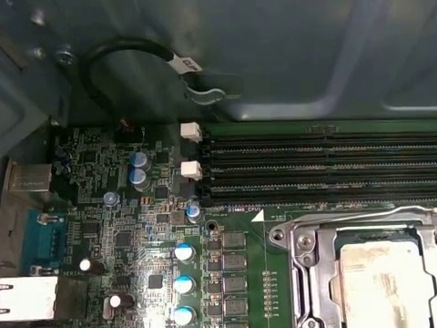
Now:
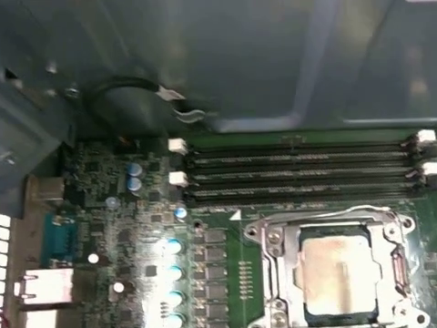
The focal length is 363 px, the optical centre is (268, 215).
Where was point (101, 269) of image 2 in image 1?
[94, 278]
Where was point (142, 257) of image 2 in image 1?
[145, 264]
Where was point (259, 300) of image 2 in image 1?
[286, 318]
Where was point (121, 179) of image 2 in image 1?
[122, 171]
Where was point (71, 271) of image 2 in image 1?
[56, 279]
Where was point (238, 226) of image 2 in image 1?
[262, 229]
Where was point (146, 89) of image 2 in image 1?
[156, 56]
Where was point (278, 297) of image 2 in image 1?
[310, 315]
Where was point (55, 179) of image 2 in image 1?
[42, 167]
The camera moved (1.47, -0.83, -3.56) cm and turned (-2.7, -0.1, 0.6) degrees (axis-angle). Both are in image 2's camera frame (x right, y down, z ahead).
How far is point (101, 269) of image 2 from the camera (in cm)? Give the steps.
Same point in image 1: (94, 278)
Lens distortion: small
Without the rotation = (94, 278) rotated by (2.7, 0.1, -0.6) degrees = (97, 262)
Disparity in y = 262 − 269 = -7 px, too small to triangulate
Depth ≈ 20.6 cm
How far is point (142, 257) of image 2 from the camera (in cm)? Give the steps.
Same point in image 1: (145, 264)
Lens distortion: small
Without the rotation = (145, 264) rotated by (2.7, 0.1, -0.6) degrees = (147, 248)
Disparity in y = 248 − 257 = -9 px, too small to triangulate
Depth ≈ 20.8 cm
